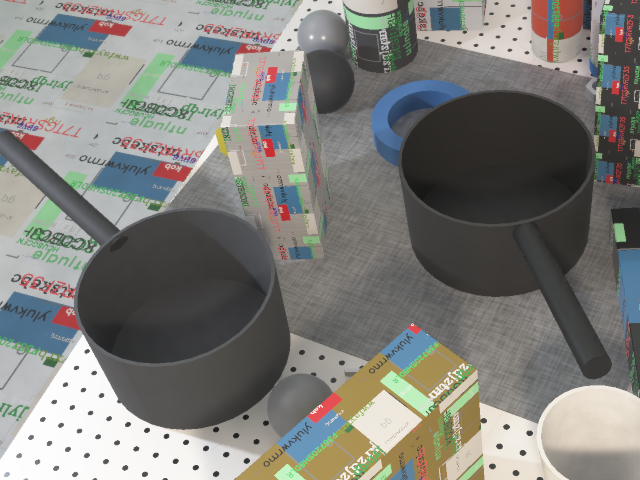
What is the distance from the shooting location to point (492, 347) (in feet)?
3.157

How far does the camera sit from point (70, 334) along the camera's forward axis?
207.4 centimetres

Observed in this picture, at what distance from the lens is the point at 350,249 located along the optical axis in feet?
3.477

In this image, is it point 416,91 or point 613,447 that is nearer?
point 613,447

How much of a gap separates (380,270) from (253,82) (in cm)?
20.9

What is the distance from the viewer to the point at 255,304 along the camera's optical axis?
1026 mm

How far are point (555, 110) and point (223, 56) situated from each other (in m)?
1.629

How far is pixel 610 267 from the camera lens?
1002mm

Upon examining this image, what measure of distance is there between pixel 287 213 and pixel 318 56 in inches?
8.49

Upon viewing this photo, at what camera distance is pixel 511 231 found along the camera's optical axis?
93.0cm

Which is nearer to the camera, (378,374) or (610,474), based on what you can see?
(378,374)

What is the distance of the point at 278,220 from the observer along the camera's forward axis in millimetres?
1021

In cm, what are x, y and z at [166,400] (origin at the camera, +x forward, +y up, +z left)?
(91.7, -13.0, 12.5)

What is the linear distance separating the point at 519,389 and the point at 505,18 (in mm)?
496

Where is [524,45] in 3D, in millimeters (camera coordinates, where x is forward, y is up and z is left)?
(1223, 211, -221)

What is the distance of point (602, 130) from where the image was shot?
1023mm

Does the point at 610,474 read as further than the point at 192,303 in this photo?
No
